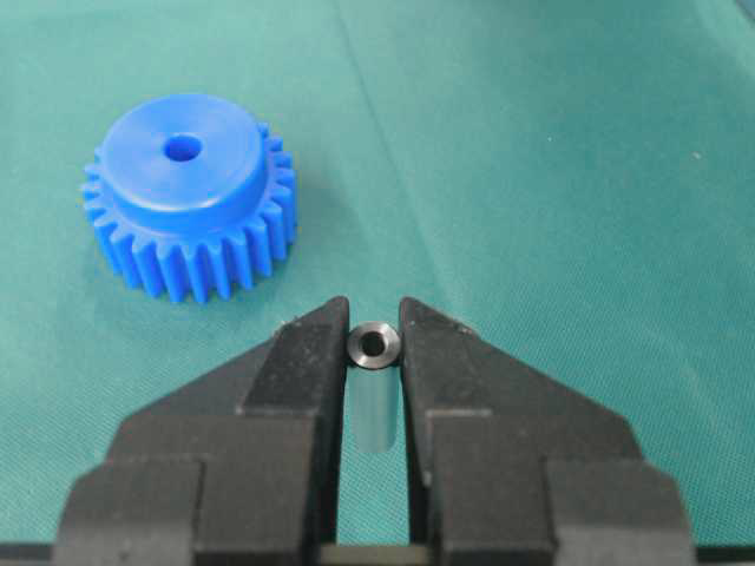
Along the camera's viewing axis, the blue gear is 10.6 inches out.
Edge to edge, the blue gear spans 3.1 inches.
